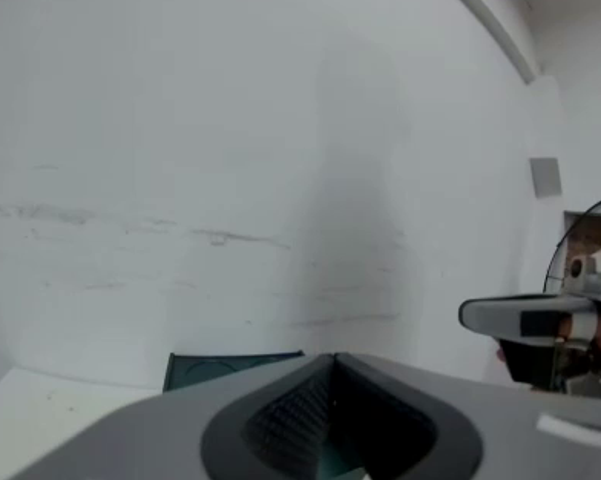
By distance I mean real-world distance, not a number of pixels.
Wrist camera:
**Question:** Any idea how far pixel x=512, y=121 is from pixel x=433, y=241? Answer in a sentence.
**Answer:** The Euclidean distance from pixel x=512, y=121 to pixel x=433, y=241 measures 0.799 meters.

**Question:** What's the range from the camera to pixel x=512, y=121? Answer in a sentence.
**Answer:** The scene depth at pixel x=512, y=121 is 0.704 meters.

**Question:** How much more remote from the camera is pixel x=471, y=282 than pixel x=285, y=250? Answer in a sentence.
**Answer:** Measured from the camera, pixel x=471, y=282 sits behind pixel x=285, y=250 by 0.241 meters.

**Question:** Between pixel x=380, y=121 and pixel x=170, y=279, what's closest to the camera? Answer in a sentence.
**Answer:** Of pixel x=380, y=121 and pixel x=170, y=279, nearest the camera position is pixel x=170, y=279.

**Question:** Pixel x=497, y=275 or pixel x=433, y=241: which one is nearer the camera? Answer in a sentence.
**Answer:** Pixel x=497, y=275 and pixel x=433, y=241 differ in depth, and the closer of them is pixel x=433, y=241.

